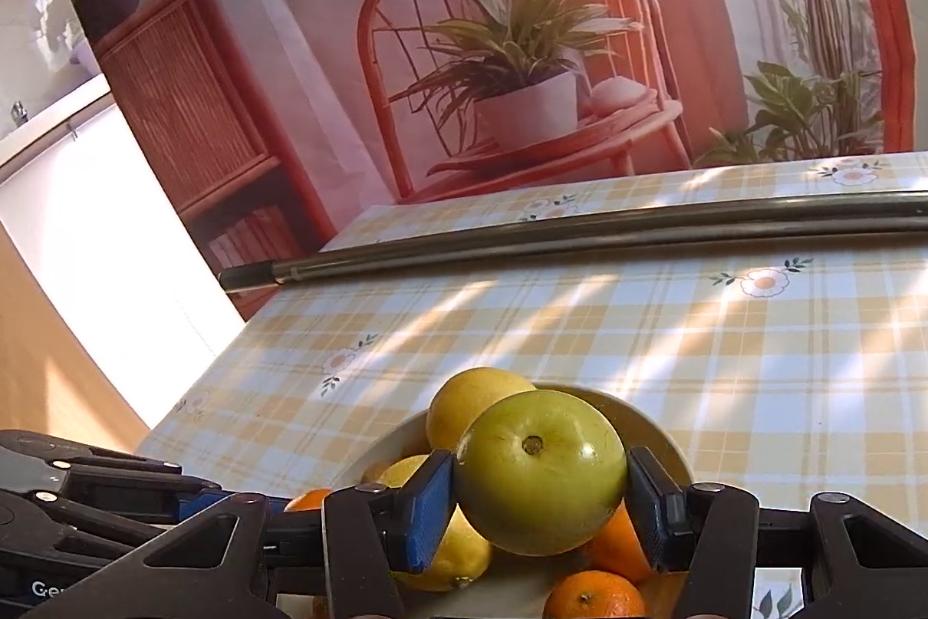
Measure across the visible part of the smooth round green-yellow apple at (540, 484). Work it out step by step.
Physical size ≈ 4.1 cm
Opposite edges: (540, 389), (540, 556)
Apparent size = 556 − 389 = 167 px
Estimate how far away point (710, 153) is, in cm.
83.5
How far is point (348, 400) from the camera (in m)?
0.388
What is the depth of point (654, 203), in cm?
47.3
